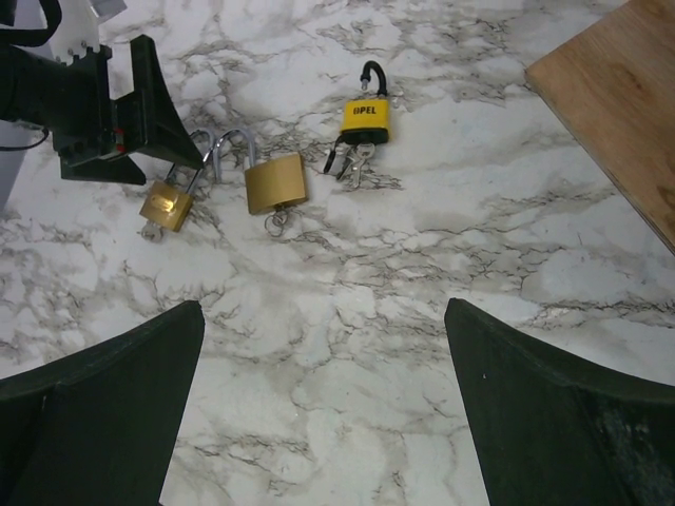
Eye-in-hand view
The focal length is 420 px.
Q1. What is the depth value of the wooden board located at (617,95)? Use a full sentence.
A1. The wooden board located at (617,95) lies at roughly 0.345 metres from the camera.

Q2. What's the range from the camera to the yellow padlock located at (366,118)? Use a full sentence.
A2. The yellow padlock located at (366,118) lies at roughly 0.397 metres from the camera.

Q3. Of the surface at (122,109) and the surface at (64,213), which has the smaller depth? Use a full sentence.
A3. Measured from the camera, the closer of the surface at (122,109) and the surface at (64,213) is the surface at (122,109).

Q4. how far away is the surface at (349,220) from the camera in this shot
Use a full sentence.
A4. In camera coordinates, the surface at (349,220) has a depth of 0.414 metres.

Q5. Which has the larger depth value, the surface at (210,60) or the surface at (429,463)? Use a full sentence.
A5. For the surface at (210,60) versus the surface at (429,463), the deeper object is the surface at (210,60).

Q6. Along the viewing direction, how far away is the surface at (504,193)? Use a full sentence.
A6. Relative to the camera, the surface at (504,193) sits at a depth of 0.372 metres.

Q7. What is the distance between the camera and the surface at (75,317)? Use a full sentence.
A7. Seen from the camera, the surface at (75,317) lies at a depth of 0.503 metres.

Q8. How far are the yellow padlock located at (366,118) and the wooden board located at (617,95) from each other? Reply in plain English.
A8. Straight-line distance, the yellow padlock located at (366,118) to the wooden board located at (617,95): 0.215 metres.

